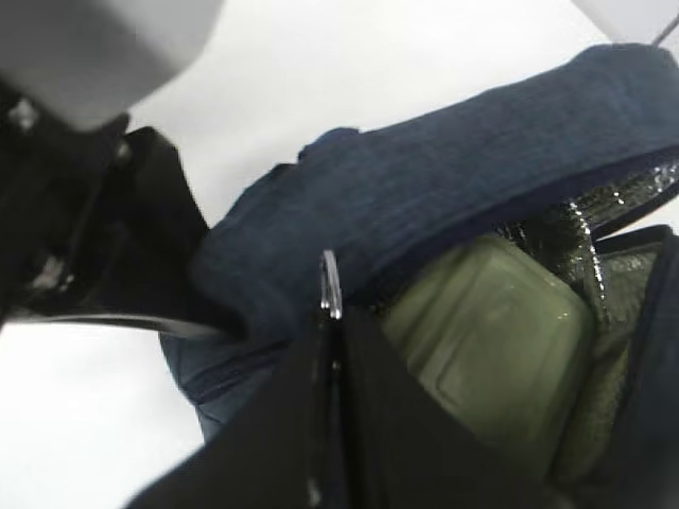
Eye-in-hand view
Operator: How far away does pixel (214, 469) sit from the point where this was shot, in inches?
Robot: ~2.5 inches.
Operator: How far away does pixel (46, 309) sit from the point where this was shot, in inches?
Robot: ~5.7 inches.
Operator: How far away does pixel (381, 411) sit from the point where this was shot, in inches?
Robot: ~3.0 inches.
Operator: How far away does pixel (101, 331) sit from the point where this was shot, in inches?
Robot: ~12.5 inches.
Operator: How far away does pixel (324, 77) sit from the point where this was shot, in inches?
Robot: ~17.6 inches.
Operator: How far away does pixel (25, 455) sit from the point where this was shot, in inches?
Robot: ~11.2 inches.
